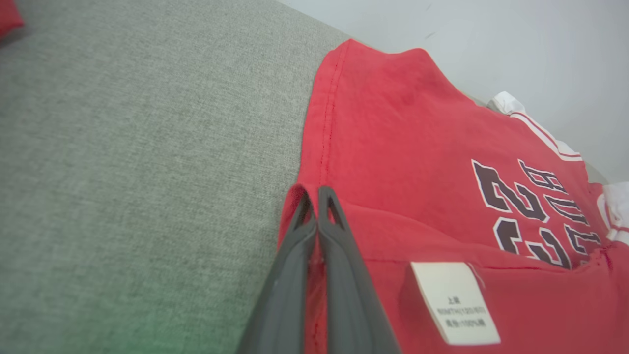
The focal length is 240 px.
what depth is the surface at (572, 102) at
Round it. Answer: 0.48 m.
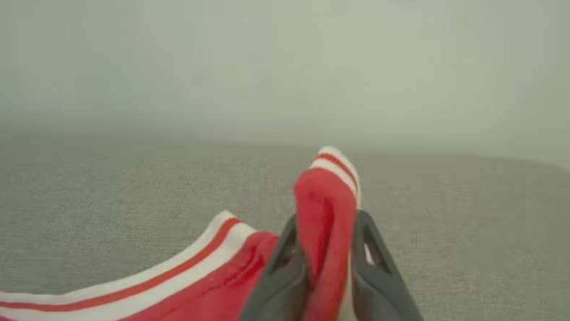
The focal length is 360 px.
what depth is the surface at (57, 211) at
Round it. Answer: 0.29 m.
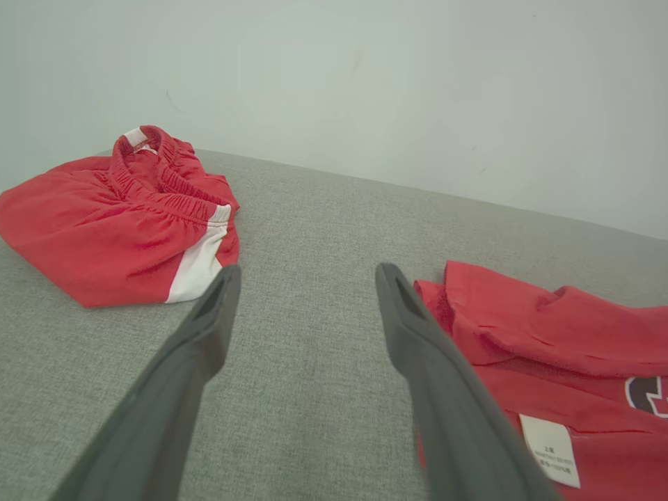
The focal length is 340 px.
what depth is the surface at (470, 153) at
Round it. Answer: 0.62 m.
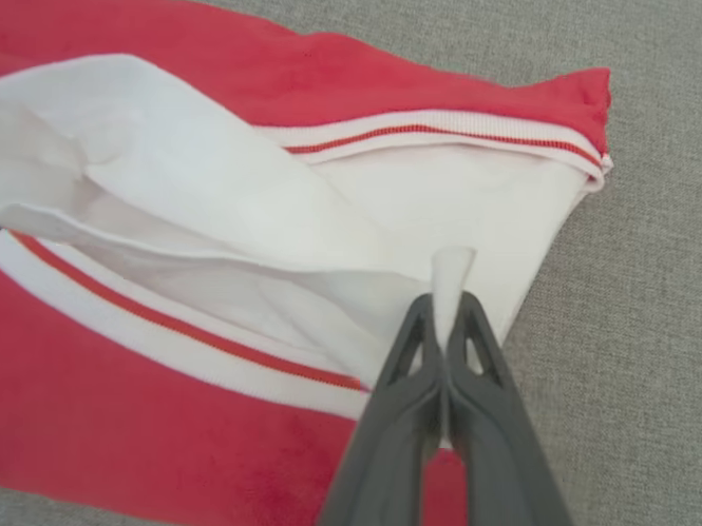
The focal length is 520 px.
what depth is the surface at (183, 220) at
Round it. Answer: 0.16 m.
